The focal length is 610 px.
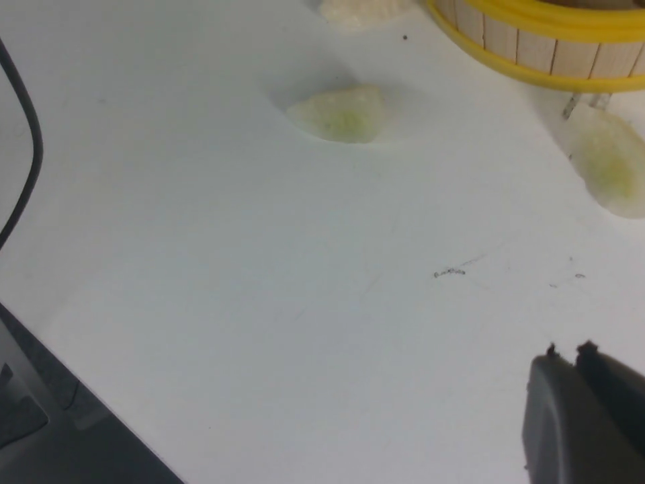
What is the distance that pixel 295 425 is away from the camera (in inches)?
13.13

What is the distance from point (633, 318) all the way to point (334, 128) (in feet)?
0.607

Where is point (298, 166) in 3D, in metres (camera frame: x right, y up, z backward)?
(-0.014, 0.045, -0.361)

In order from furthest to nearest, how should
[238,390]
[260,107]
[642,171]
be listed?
[260,107] > [238,390] > [642,171]

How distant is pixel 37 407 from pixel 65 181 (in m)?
0.292

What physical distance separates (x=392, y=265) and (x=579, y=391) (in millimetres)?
241

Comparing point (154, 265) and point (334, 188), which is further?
point (154, 265)

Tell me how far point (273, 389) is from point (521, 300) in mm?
142

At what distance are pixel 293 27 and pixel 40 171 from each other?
195 millimetres

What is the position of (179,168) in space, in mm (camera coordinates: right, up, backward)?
(-89, 46, -384)

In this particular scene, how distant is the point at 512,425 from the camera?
0.302 meters

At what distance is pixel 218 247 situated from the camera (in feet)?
1.203

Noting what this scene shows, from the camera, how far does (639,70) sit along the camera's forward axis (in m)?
0.296

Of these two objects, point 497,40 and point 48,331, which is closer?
point 497,40

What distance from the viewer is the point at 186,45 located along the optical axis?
0.400 m

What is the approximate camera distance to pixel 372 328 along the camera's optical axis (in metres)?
0.331

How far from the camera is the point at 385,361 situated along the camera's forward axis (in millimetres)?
325

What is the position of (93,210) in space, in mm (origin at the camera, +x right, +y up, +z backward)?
(-148, 21, -397)

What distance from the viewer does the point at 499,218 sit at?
32.2 cm

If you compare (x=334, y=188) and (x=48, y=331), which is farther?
(x=48, y=331)

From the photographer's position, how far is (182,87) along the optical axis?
39.4 centimetres

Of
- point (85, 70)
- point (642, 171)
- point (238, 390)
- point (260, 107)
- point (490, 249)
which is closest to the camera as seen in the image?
point (642, 171)

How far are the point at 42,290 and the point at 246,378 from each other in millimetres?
154
